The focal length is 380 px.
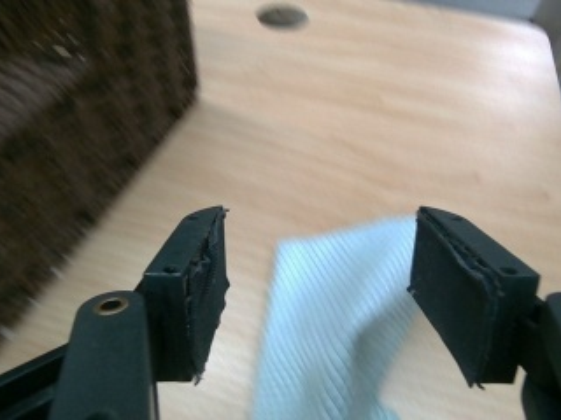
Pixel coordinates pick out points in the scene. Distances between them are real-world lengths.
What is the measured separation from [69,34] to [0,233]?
0.294 ft

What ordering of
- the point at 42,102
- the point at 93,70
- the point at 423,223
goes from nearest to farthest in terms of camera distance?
the point at 423,223, the point at 42,102, the point at 93,70

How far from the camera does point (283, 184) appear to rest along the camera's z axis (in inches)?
9.22

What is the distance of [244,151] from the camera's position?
25.1 centimetres

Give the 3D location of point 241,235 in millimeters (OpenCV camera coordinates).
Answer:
(-22, 14, 211)

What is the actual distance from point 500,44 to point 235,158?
280mm

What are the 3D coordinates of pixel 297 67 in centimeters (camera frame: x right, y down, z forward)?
(1.4, -11.8, 31.5)

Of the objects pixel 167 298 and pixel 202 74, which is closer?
pixel 167 298

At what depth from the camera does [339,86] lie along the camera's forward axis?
0.984ft

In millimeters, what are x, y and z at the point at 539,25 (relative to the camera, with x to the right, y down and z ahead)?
(1081, -773, 1561)

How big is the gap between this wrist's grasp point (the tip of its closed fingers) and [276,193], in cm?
12.0

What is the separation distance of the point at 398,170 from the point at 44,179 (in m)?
0.197

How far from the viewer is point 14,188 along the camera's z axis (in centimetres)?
15.9

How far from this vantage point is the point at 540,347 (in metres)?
0.063

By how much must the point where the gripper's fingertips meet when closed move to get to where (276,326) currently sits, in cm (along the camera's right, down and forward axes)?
(-1.3, 4.8, 6.6)

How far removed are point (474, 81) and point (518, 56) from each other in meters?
0.067

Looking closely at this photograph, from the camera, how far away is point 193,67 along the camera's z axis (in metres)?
0.266

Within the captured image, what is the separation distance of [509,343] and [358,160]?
7.45 inches

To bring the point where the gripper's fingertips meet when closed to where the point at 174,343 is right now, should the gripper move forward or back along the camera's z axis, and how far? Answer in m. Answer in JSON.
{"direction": "back", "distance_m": 0.040}

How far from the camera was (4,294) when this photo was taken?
169 millimetres

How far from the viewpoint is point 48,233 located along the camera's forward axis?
0.184 metres

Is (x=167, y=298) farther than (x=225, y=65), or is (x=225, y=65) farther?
(x=225, y=65)

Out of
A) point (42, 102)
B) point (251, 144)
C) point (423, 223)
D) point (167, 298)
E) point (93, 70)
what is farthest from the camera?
point (251, 144)

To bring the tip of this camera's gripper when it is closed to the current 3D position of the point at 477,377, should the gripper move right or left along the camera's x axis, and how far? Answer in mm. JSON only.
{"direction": "right", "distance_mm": 27}

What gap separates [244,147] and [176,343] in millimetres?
193

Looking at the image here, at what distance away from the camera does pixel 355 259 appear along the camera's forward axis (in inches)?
7.81

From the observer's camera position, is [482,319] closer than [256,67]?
Yes
